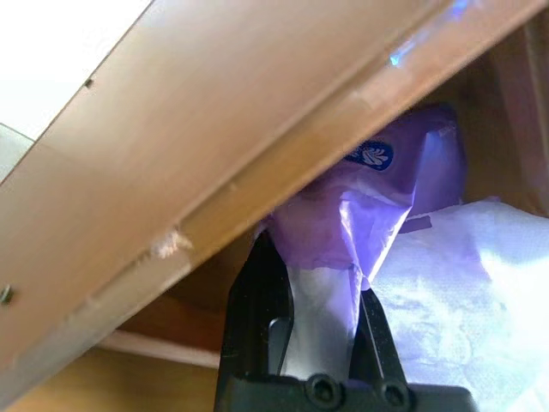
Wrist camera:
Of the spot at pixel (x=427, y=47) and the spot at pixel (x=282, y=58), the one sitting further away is the spot at pixel (x=282, y=58).
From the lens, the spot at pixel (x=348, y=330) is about 7 centimetres away.
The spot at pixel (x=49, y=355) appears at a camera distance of 8 centimetres.
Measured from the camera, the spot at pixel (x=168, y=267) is 7 centimetres away.
